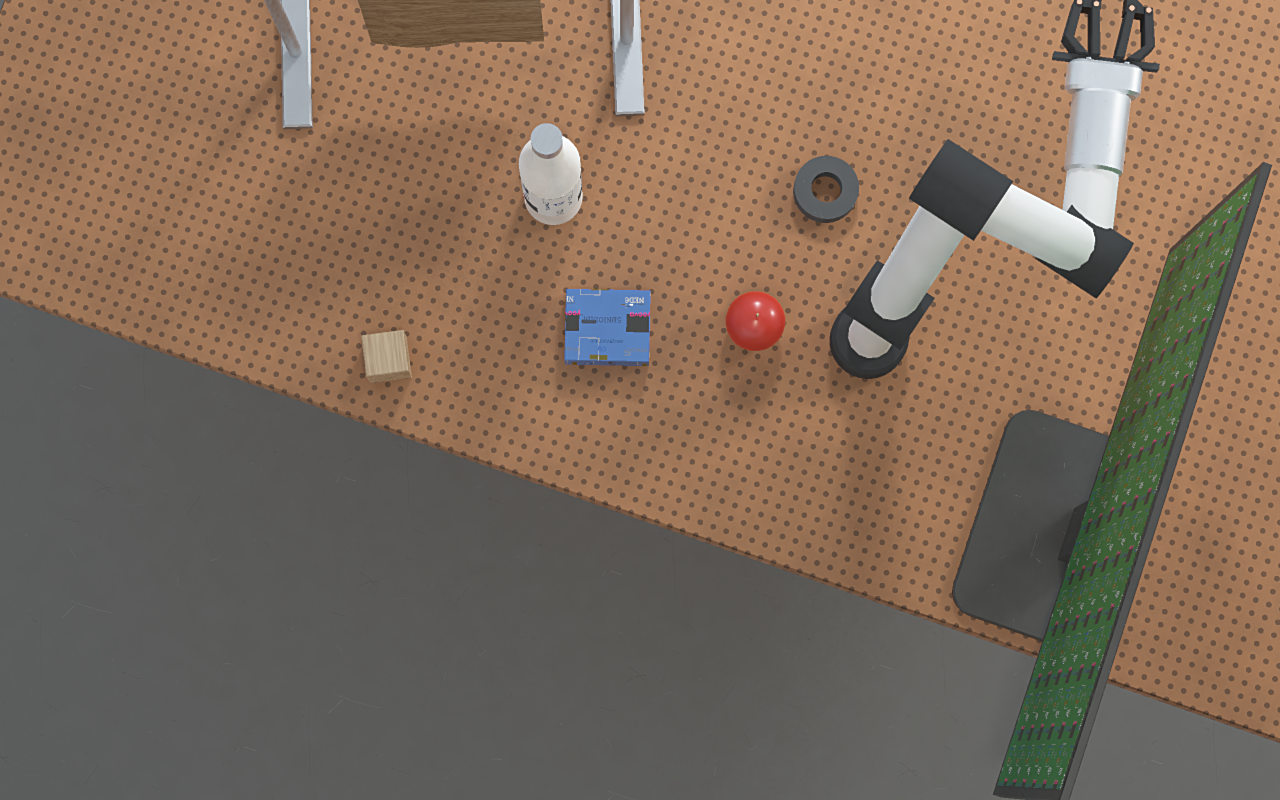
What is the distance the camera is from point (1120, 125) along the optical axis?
211.1 centimetres

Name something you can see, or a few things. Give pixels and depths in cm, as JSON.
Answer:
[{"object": "bottle", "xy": [551, 176], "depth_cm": 229.8}, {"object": "monitor", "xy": [1116, 517], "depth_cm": 208.1}]

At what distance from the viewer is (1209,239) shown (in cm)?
210.1

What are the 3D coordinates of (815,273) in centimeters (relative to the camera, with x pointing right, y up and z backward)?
(18.0, 13.0, -245.5)

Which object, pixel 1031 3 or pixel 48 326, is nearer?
pixel 1031 3

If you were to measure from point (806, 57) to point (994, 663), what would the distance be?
101.2 cm

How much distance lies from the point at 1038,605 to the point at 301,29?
95.8cm

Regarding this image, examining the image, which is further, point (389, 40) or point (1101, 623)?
point (389, 40)

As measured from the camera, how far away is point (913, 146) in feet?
8.12

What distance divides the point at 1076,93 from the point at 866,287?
26.3cm

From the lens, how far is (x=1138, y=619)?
7.888 ft

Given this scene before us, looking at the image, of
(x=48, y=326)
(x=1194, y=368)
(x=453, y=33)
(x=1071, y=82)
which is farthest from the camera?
(x=48, y=326)

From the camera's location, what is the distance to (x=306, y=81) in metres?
2.47

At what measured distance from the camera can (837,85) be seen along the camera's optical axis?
248.5 centimetres

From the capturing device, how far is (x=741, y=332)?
2.40 m

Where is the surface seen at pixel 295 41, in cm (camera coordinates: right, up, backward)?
(-35.0, 36.4, -242.8)

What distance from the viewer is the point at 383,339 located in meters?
2.40

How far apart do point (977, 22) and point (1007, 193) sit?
55.0 centimetres
